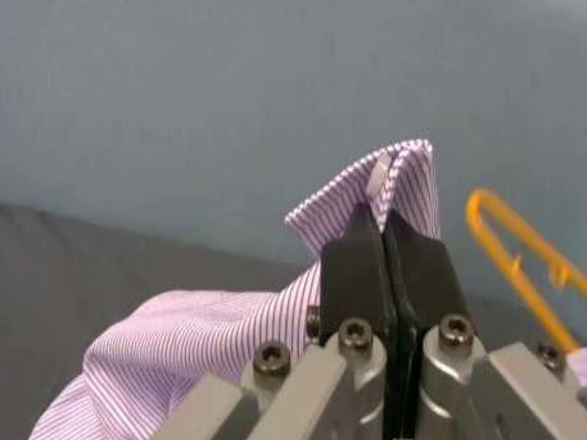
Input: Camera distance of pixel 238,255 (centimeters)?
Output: 53.4 cm
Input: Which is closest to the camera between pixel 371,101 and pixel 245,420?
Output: Pixel 245,420
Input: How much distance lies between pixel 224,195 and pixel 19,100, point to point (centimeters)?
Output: 24.0 cm
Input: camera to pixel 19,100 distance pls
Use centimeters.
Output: 50.6 cm
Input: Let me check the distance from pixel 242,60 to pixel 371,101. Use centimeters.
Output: 16.1 cm
